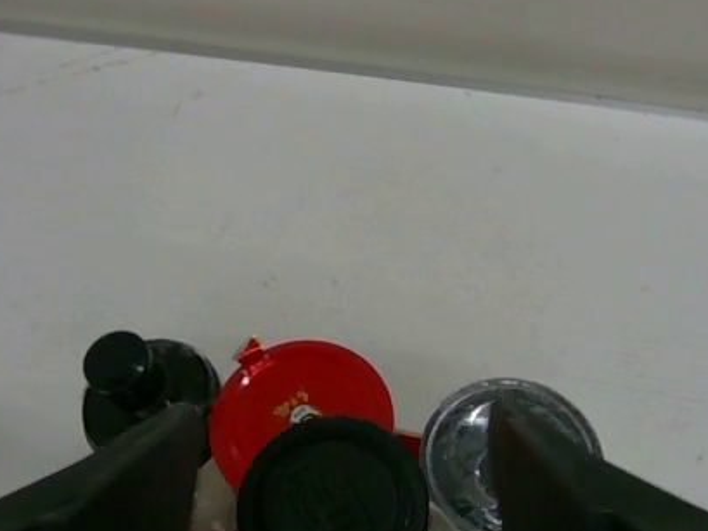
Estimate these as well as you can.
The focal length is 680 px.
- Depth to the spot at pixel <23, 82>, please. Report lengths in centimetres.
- 58.8 centimetres
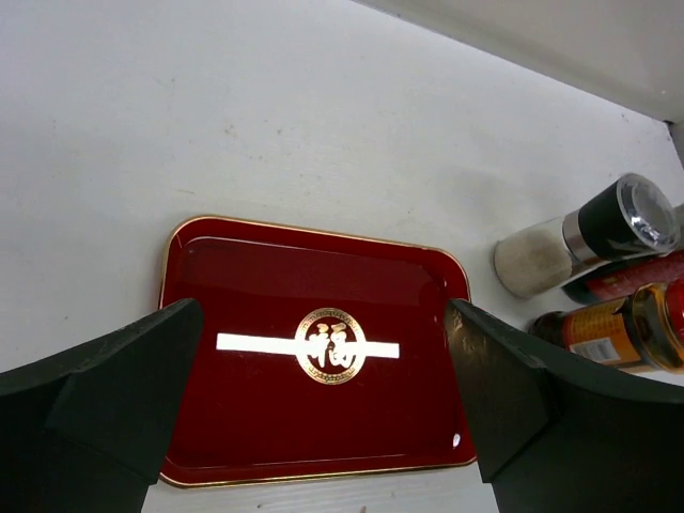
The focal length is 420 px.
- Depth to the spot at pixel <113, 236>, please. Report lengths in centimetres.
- 27.3 centimetres
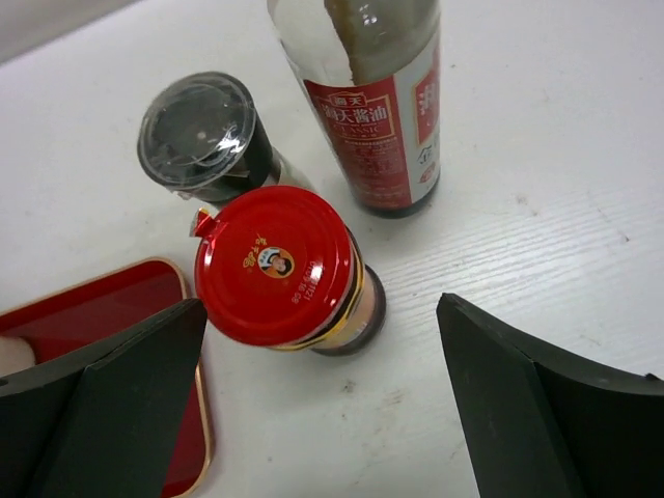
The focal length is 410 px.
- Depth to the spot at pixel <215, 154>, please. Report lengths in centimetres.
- 18.3 centimetres
